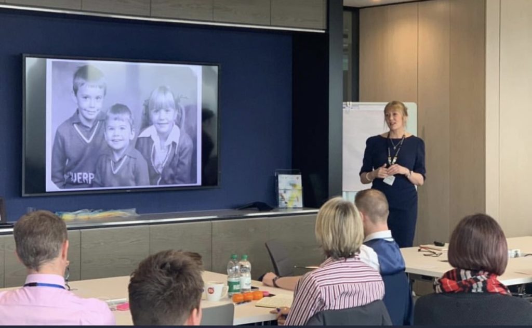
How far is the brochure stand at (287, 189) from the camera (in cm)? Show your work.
Edges: (288, 169), (290, 208)
Physical span: about 37.5 cm
Apparent span = sqrt((290 - 288)^2 + (208 - 169)^2) = 39 px
Focal length: about 850 px
Depth = focal length * physical span / apparent span = 850 * 37.5 / 39 = 817.3 cm
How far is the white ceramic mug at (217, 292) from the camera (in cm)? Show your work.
Edges: (204, 291), (227, 292)
Physical span: about 11.7 cm
Apparent span = sqrt((227 - 204)^2 + (292 - 291)^2) = 23 px
Depth = focal length * physical span / apparent span = 850 * 11.7 / 23 = 432.4 cm
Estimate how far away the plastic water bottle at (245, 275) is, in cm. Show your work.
Edges: (244, 254), (246, 291)
Physical span: about 19.1 cm
Apparent span = sqrt((246 - 244)^2 + (291 - 254)^2) = 37 px
Depth = focal length * physical span / apparent span = 850 * 19.1 / 37 = 438.8 cm
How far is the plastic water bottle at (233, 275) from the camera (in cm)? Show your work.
Edges: (232, 254), (234, 294)
Physical span: about 20.4 cm
Apparent span = sqrt((234 - 232)^2 + (294 - 254)^2) = 40 px
Depth = focal length * physical span / apparent span = 850 * 20.4 / 40 = 433.5 cm
